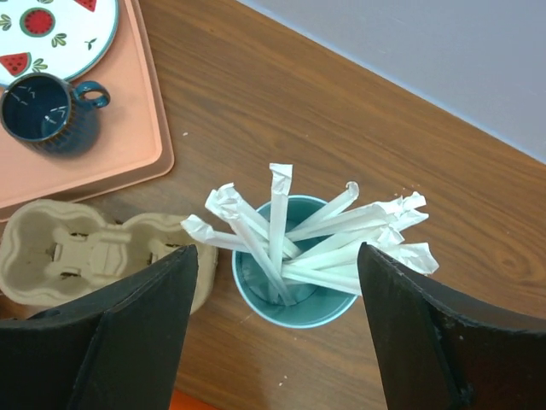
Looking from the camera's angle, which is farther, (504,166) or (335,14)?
(504,166)

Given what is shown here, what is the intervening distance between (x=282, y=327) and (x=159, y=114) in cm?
30.0

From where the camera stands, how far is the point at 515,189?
0.459 meters

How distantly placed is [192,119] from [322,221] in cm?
25.7

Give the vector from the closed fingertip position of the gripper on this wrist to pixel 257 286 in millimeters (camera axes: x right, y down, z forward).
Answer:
(-23, 64, 213)

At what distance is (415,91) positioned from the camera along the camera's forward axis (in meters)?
0.469

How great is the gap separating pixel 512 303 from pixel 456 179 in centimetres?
17.6

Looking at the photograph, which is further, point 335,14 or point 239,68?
point 239,68

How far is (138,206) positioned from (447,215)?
1.312 feet

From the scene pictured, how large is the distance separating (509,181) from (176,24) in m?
0.510

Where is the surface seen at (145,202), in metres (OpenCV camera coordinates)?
(-0.167, -0.009, 0.417)

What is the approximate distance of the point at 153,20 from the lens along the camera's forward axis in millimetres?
457

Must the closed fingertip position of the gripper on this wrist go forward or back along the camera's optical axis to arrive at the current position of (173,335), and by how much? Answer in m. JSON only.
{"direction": "back", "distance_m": 0.033}

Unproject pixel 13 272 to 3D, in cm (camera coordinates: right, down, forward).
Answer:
(-27.0, 6.3, 33.6)

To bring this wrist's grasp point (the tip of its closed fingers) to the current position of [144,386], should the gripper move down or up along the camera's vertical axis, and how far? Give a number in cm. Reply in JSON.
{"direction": "down", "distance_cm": 3.1}

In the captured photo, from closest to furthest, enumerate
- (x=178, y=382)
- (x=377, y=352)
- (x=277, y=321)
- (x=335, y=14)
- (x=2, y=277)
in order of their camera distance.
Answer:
(x=377, y=352) < (x=277, y=321) < (x=2, y=277) < (x=178, y=382) < (x=335, y=14)

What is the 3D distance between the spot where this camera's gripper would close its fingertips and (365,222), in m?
0.114

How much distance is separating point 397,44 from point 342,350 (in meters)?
0.383

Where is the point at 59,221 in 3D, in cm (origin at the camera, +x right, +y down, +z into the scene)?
(-23.4, 1.2, 35.2)

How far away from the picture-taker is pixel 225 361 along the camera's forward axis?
0.394 m

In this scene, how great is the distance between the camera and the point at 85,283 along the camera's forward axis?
13.97 inches

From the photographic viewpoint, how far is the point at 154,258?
0.380 meters

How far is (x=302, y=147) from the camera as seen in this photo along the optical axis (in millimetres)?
444

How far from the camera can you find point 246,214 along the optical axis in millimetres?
238

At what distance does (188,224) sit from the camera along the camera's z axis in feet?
0.708

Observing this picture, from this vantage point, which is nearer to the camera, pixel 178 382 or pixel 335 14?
pixel 178 382

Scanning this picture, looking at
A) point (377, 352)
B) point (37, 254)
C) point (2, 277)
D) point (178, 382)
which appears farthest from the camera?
point (178, 382)
